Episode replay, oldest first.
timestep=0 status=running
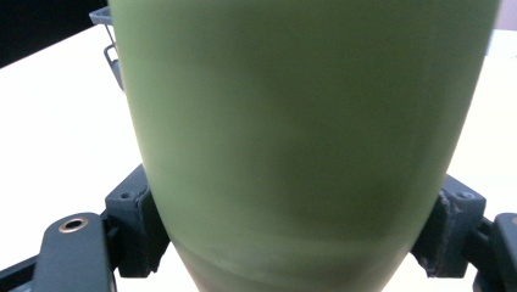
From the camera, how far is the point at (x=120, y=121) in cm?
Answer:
33.6
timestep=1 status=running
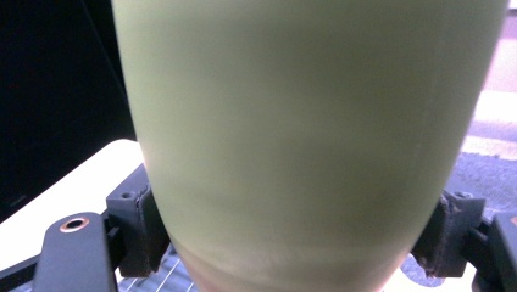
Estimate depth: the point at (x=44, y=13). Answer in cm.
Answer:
89.5
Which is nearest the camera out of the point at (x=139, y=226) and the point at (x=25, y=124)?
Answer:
point at (x=139, y=226)
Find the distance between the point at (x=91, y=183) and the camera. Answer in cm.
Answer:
44.7
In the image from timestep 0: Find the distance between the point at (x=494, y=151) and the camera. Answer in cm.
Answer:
25.9
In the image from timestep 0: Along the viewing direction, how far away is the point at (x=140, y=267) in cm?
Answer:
7.5
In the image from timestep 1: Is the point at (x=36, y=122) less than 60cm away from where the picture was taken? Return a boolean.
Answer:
False
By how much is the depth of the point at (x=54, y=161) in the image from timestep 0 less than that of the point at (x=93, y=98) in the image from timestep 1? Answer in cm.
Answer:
81.2
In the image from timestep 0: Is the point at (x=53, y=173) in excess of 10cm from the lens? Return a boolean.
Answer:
True
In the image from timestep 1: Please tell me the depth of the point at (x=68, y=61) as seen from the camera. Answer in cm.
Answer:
99.5
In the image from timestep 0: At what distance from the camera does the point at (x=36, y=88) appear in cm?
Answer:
41.4
